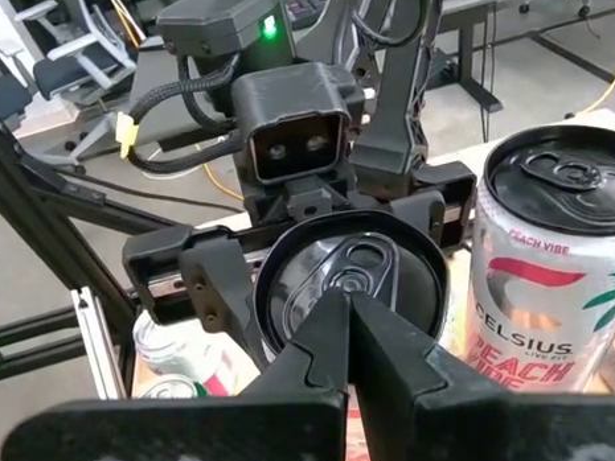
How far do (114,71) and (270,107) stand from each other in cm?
256.3

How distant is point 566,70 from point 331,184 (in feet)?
9.254

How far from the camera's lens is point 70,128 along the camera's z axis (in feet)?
9.765

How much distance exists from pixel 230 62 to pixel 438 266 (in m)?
0.160

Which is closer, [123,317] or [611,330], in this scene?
[611,330]

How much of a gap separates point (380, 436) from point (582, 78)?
2875mm

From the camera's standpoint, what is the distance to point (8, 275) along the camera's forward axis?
2.053 metres

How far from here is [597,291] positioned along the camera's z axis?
0.128m

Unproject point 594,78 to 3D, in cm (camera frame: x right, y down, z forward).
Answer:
(158.8, -84.2, 232.1)

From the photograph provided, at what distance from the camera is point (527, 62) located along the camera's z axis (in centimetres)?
259.5

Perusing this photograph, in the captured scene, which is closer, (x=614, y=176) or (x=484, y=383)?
(x=484, y=383)

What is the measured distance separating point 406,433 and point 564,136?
0.414ft

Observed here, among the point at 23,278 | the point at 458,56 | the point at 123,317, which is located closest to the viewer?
the point at 123,317

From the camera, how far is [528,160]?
0.140 metres

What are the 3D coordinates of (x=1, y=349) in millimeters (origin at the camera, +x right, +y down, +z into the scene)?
(-402, 157, 566)

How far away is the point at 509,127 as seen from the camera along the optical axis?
2.146m

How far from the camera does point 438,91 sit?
253.2cm

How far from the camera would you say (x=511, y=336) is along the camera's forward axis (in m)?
0.158

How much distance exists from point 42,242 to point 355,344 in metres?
0.419

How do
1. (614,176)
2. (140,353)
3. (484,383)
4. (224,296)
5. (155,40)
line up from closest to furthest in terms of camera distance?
(484,383)
(614,176)
(224,296)
(140,353)
(155,40)

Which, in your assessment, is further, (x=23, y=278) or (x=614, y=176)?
(x=23, y=278)

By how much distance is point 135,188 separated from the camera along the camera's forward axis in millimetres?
2384

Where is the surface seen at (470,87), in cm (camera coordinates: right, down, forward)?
(94.6, -83.0, 246.8)
